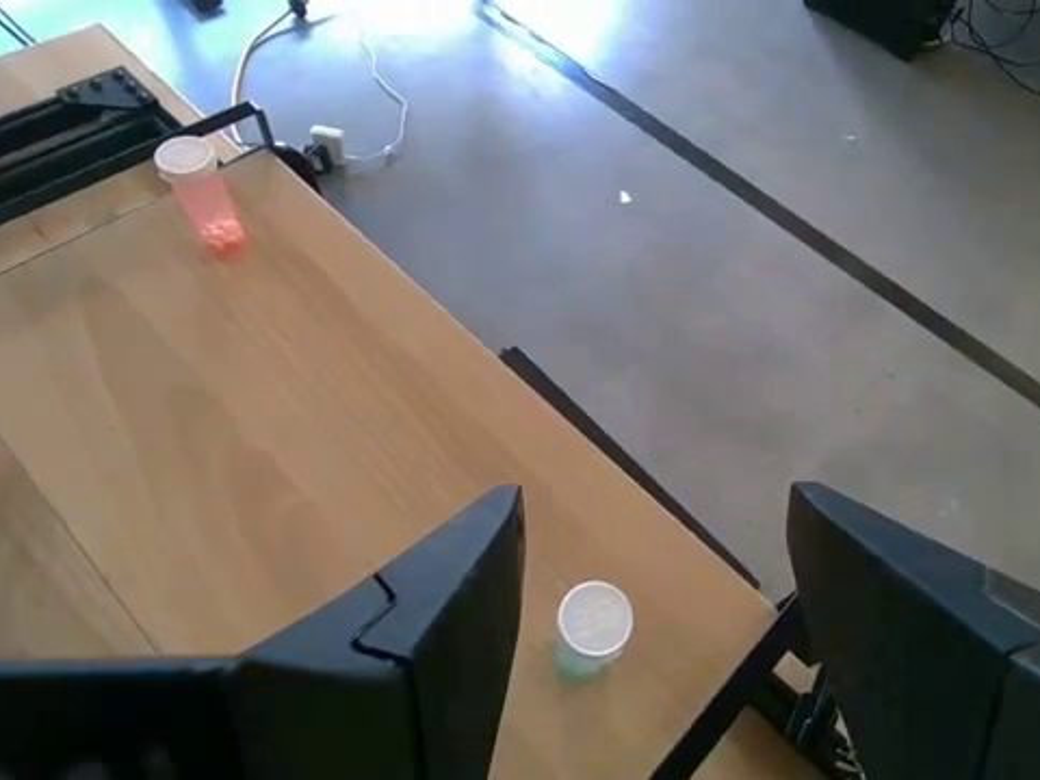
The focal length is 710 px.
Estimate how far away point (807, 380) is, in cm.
164.0
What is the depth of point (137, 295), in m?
0.359
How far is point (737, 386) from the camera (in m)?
1.603
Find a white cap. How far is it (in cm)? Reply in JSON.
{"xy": [594, 616], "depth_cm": 24.6}
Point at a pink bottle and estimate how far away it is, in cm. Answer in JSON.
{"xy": [185, 154], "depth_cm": 33.7}
